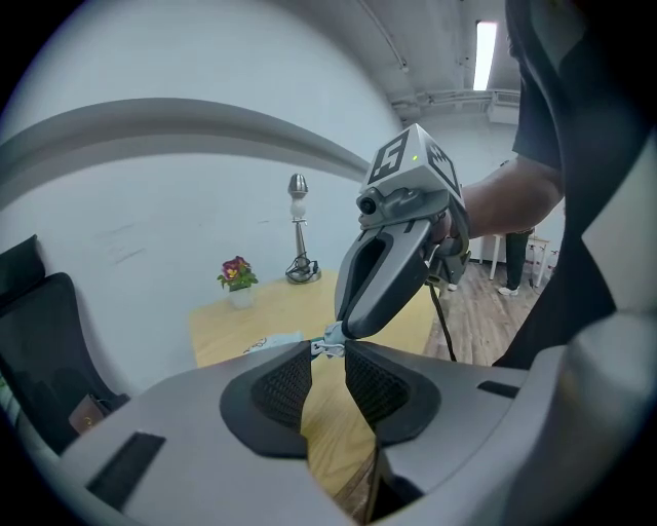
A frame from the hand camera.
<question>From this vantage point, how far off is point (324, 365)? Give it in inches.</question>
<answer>9.3 inches</answer>
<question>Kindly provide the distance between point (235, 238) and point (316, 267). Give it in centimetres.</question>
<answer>41.9 centimetres</answer>
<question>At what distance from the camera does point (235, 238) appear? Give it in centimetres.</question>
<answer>67.5 centimetres</answer>
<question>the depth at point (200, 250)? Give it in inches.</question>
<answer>21.8 inches</answer>
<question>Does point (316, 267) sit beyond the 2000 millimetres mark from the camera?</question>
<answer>no</answer>
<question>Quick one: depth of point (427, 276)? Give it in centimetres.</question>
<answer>11.5 centimetres</answer>
